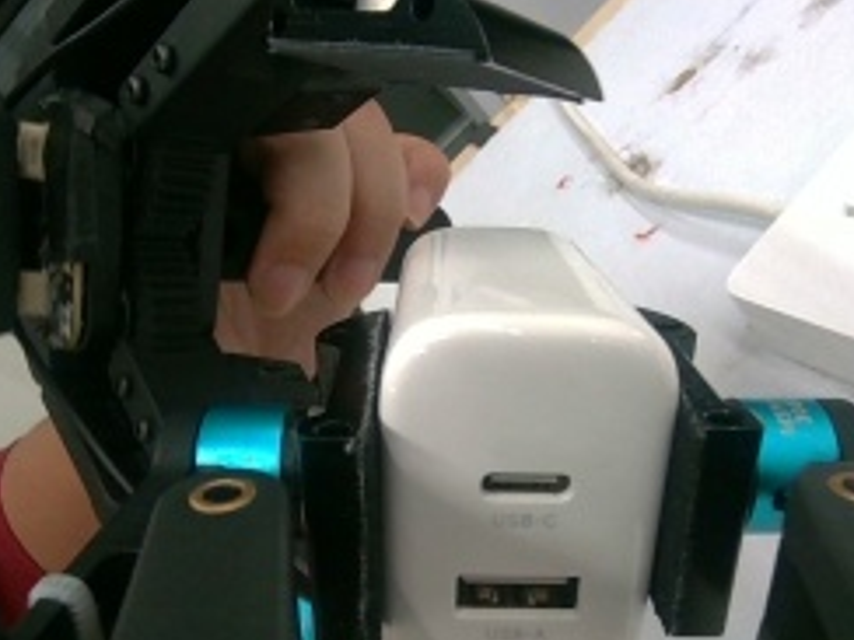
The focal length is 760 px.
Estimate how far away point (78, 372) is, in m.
0.154
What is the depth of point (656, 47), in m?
0.437
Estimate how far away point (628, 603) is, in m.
0.095
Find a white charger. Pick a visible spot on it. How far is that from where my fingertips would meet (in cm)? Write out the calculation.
Where the fingertips would meet: at (496, 456), depth ≈ 11.2 cm
White charger: at (526, 372), depth ≈ 8.4 cm
Forward = object depth - fingertip depth = 8.4 - 11.2 = -2.8 cm
Right of the fingertips ≈ 0.1 cm
Down from the fingertips ≈ -1.1 cm
Total distance = sqrt(forward^2 + right^2 + down^2) = sqrt((-2.8)^2 + 0.1^2 + (-1.1)^2) = 3.0 cm
